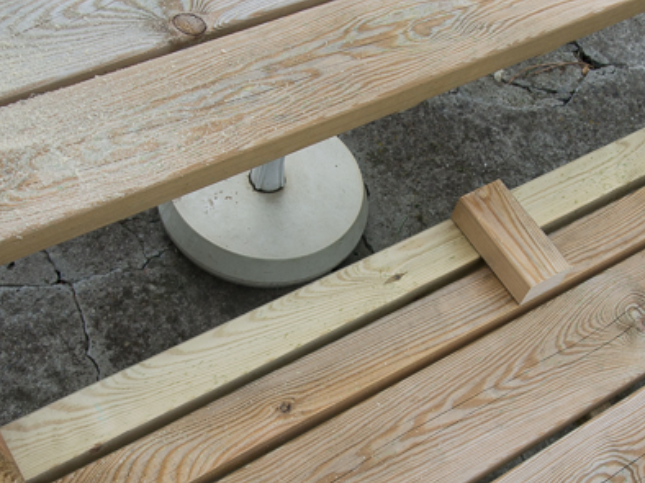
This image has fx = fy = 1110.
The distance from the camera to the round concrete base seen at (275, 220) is 74 inches.
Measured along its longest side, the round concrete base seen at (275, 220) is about 13 inches.
